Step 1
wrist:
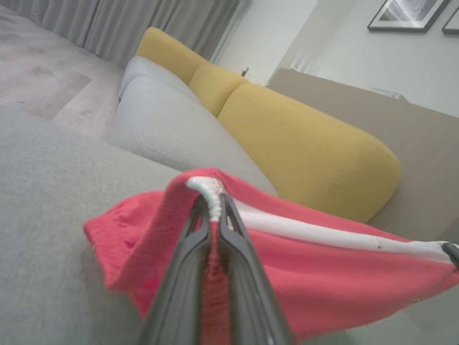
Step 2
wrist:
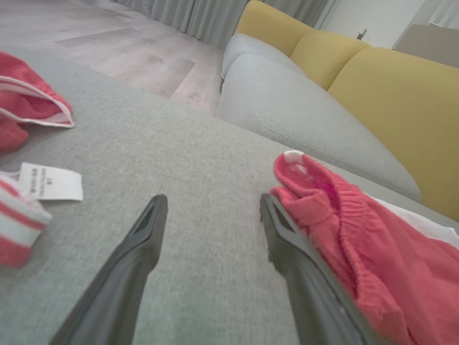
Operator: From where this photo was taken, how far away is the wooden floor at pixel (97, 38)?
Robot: 157.6 centimeters
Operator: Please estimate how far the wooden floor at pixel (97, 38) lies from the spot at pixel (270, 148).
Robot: 181.6 centimeters
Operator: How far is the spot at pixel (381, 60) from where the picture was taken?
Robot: 117.5 centimeters
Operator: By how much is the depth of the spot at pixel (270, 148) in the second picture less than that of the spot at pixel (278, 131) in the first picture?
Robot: 75.7 centimeters
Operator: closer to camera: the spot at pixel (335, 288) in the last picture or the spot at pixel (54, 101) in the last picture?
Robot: The spot at pixel (335, 288) in the last picture
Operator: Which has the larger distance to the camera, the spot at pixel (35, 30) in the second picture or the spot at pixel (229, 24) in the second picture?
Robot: The spot at pixel (229, 24) in the second picture
